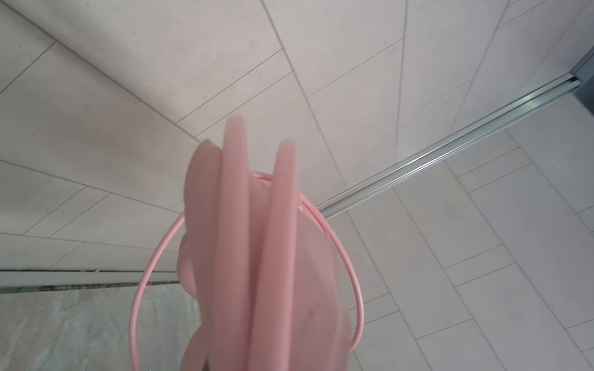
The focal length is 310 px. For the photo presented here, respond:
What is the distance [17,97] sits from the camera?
0.636 ft

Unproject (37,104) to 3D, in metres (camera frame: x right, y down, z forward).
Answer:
(-0.207, -0.061, 0.207)

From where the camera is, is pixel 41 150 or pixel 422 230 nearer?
pixel 41 150

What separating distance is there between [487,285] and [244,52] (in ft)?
2.289

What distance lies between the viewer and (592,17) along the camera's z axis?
548 mm

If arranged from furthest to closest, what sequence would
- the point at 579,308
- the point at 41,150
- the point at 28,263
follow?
1. the point at 579,308
2. the point at 28,263
3. the point at 41,150

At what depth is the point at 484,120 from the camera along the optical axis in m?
0.771

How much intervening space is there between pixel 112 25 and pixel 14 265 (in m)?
0.403

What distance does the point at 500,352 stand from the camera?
0.714m

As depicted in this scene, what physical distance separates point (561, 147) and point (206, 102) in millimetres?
763

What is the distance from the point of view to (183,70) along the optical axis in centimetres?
25.4

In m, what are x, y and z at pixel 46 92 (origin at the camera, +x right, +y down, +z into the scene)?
(-0.195, -0.068, 0.203)

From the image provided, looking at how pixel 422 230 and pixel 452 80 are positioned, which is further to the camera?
pixel 422 230

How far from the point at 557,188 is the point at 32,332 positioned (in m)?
0.961

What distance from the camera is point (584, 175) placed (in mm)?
740

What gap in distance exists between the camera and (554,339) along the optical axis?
2.304ft

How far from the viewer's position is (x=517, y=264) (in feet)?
2.413
